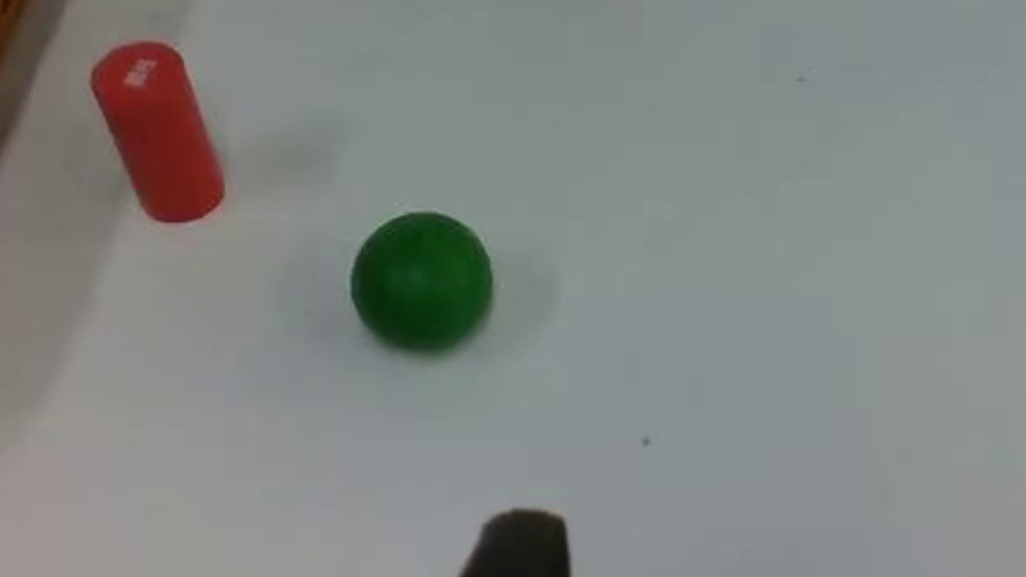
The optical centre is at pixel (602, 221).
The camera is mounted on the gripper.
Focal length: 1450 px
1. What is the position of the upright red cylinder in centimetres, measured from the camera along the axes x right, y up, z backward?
(-14.1, 2.9, -46.4)
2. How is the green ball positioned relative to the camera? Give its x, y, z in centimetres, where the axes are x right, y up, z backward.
(-5.5, -1.9, -43.5)
